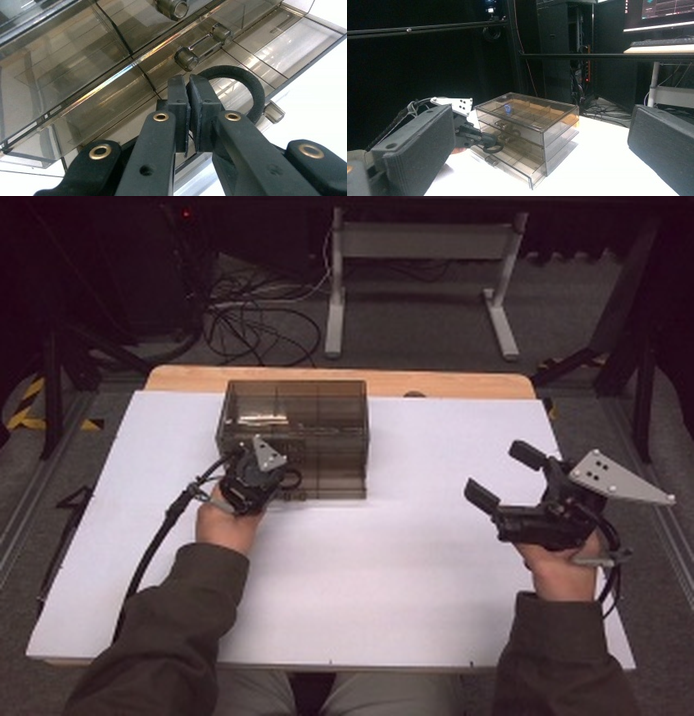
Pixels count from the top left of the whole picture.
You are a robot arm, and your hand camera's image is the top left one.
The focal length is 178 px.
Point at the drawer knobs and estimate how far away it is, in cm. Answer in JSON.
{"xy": [186, 59], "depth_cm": 9.9}
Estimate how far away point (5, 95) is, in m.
0.067
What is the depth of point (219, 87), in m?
0.142
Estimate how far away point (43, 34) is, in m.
0.060
